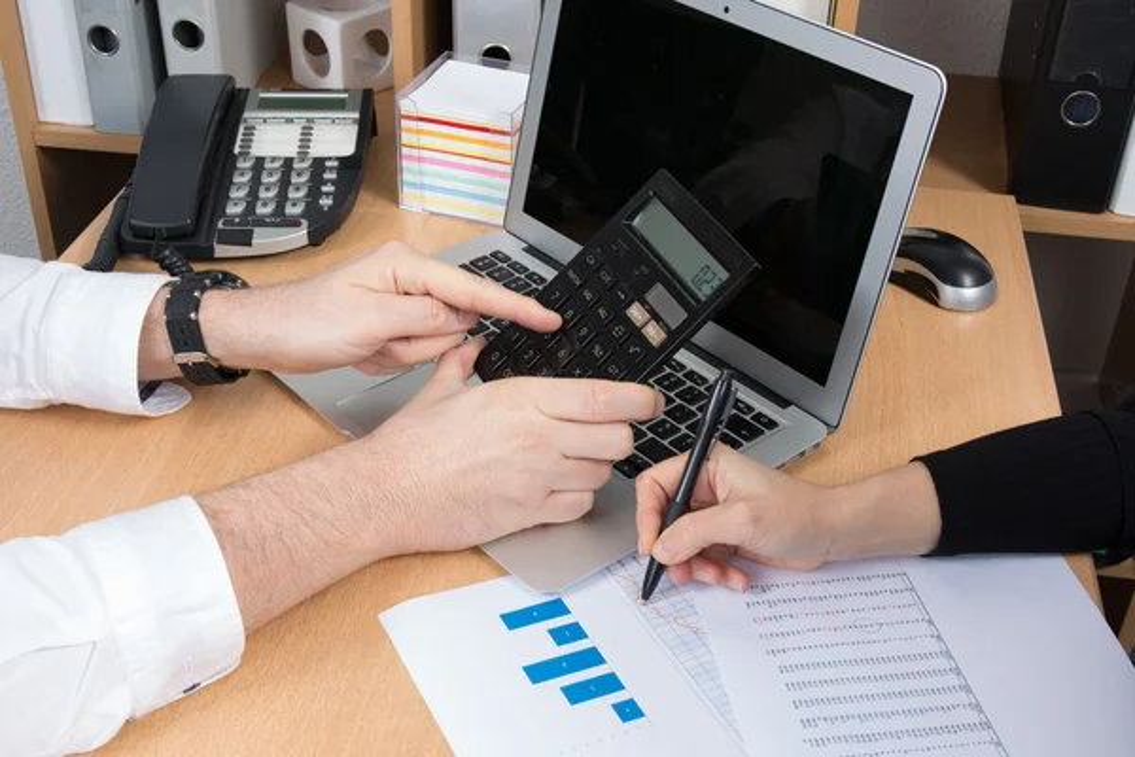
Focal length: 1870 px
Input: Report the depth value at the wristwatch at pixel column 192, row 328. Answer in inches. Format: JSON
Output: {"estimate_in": 48.8}
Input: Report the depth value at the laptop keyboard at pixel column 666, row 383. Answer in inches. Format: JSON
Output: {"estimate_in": 49.4}
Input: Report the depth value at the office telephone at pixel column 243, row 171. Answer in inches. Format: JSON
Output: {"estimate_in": 57.0}
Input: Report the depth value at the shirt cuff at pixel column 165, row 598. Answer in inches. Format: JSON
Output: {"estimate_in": 41.1}
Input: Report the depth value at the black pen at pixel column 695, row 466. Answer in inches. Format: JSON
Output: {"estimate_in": 43.6}
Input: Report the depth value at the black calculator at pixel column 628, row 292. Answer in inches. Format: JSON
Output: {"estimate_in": 45.7}
